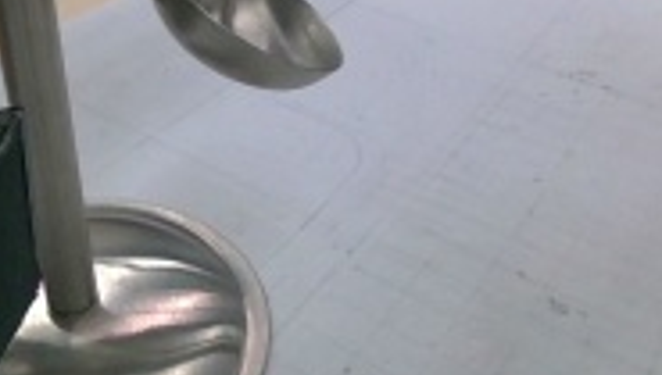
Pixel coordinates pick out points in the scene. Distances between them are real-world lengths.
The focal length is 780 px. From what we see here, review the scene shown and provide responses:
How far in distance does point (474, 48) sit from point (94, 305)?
0.302m

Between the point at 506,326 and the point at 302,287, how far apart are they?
0.083 metres

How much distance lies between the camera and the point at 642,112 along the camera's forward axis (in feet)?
1.483

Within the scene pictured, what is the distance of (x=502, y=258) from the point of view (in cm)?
35.1

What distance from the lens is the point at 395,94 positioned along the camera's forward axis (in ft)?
1.469

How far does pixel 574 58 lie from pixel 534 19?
55 millimetres

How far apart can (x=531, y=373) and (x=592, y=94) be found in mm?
217

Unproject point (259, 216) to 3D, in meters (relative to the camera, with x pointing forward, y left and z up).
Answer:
(0.359, 0.033, -0.012)

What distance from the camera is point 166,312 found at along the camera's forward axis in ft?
1.000

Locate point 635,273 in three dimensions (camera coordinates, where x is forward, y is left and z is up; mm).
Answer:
(351, -132, -37)

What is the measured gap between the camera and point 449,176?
1.291 ft

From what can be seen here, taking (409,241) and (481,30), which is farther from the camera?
(481,30)

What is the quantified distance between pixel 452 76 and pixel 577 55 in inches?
3.64

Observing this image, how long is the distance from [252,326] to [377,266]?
65 mm

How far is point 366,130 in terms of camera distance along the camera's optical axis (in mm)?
419

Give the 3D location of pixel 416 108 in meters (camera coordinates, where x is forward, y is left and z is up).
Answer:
(0.439, -0.048, 0.045)

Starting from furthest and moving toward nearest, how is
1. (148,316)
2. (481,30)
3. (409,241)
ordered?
(481,30) > (409,241) > (148,316)

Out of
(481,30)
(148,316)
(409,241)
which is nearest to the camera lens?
(148,316)

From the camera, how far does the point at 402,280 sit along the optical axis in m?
0.337

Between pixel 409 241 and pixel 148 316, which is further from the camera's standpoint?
pixel 409 241

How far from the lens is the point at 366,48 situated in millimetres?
487

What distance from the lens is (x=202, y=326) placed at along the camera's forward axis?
302 mm
